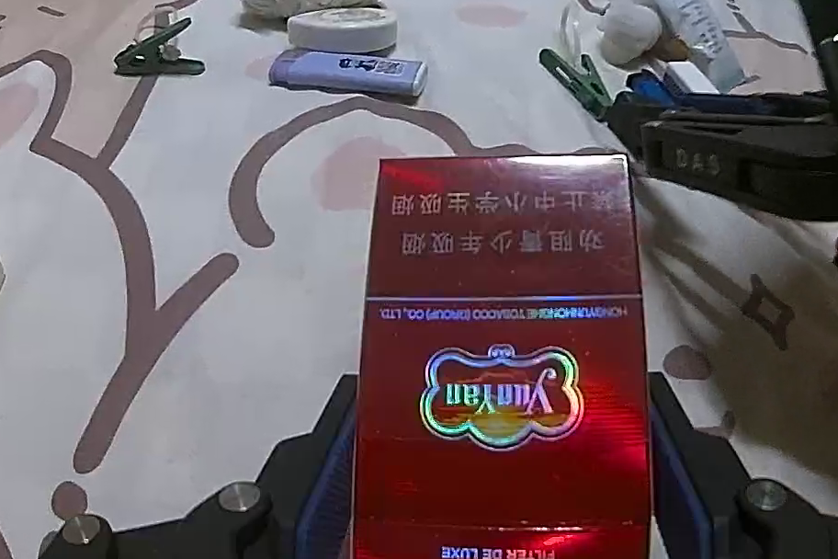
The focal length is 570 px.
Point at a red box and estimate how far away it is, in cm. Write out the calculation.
Pixel: (504, 431)
Opposite edges: (360, 372), (644, 372)
Span in the image = 644 − 360 = 284 px
True span ≈ 5.4 cm
Depth = focal length × true span / span in the image = 570 × 5.4 / 284 = 10.8 cm
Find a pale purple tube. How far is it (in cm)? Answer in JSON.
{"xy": [296, 70], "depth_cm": 25.5}
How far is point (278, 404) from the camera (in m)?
0.152
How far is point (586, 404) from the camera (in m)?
0.101
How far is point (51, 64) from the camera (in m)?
0.235
